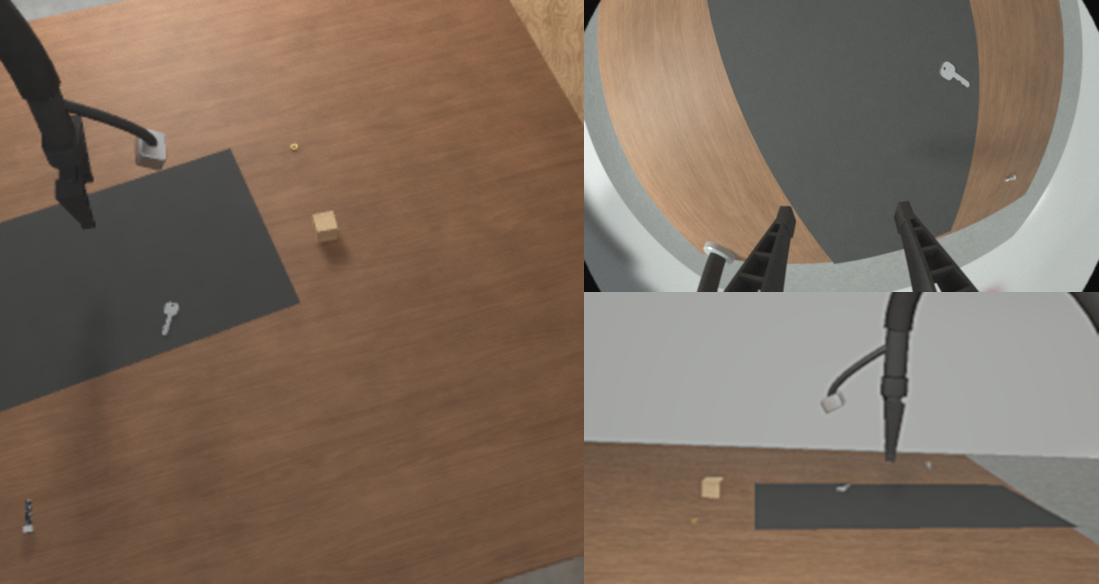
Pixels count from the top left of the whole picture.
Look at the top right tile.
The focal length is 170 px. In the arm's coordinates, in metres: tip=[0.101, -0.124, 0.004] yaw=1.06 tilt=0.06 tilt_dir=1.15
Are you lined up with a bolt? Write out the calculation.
Bolt: pixel (1010, 178)
Spot straight below the gripper: (837, 144)
Error right in the picture: about 0.389 m
Error up in the picture: about -0.111 m
Picture right, in the arm's axes = (cos(yaw), sin(yaw)) = (cos(1.06), sin(1.06)) = (0.489, 0.872)
Picture up, in the arm's axes = (-sin(yaw), cos(yaw)) = (-0.872, 0.489)
Move = error right * picture right + error up * picture up = 0.389 * (0.489, 0.872) + (-0.111) * (-0.872, 0.489) = (0.287, 0.285) m
Target = tip + move = (0.101, -0.124) + (0.287, 0.285) = (0.388, 0.161) m
Length of the move = sqrt(0.287^2 + 0.285^2) = 0.404 m
Lined up (within 0.02 m)? 0.404 >= 0.02, so no
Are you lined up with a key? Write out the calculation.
Key: pixel (951, 74)
Spot straight below the gripper: (837, 144)
Error right in the picture: about 0.136 m
Error up in the picture: about 0.084 m
Picture right, in the arm's axes = (cos(yaw), sin(yaw)) = (cos(1.06), sin(1.06)) = (0.489, 0.872)
Picture up, in the arm's axes = (-sin(yaw), cos(yaw)) = (-0.872, 0.489)
Move = error right * picture right + error up * picture up = 0.136 * (0.489, 0.872) + 0.084 * (-0.872, 0.489) = (-0.007, 0.160) m
Target = tip + move = (0.101, -0.124) + (-0.007, 0.160) = (0.094, 0.036) m
Length of the move = sqrt((-0.007)^2 + 0.160^2) = 0.160 m
Lined up (within 0.02 m)? 0.160 >= 0.02, so no
